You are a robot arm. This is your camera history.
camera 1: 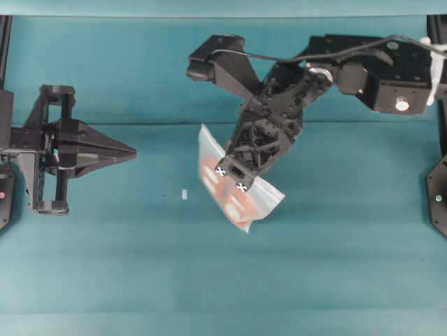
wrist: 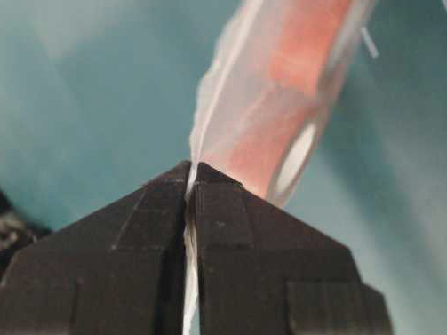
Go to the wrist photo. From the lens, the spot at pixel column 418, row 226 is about 0.346 m away.
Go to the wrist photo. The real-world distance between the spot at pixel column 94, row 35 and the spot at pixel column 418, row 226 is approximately 0.242 m.
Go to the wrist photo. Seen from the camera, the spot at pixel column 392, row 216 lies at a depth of 0.350 m.
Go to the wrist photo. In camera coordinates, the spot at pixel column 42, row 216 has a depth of 0.468 m.
